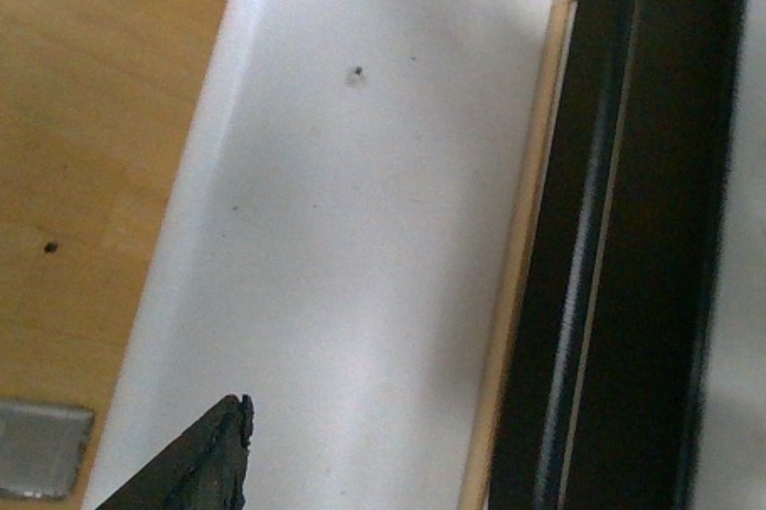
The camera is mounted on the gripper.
the black handle at pixel (588, 505) forward separation from fingertips along the gripper's pointing direction - 10 mm.
wrist image vertical delta from the gripper's centerline to the black handle at pixel (588, 505) - 36 mm down.
the black handle at pixel (588, 505) offset from gripper (L/R) - 20 mm right.
